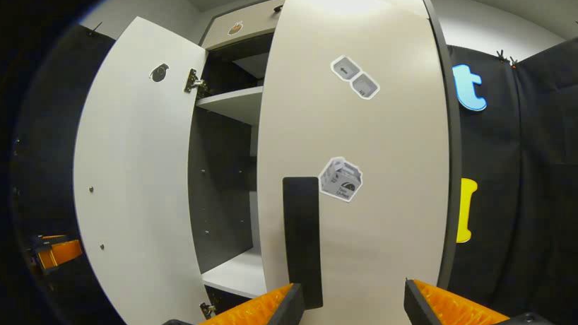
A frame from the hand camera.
1. how far away is the spot at (451, 205) from the camera in this shot
Give it in cm.
24.8 centimetres
2. What's the camera depth reading for the spot at (336, 130)? Give it in cm.
28.6 centimetres
3. what depth is the spot at (310, 77) at
Give it in cm.
30.1 centimetres
4. What's the distance from my viewpoint to the spot at (439, 99)? Give it in cm.
26.5 centimetres
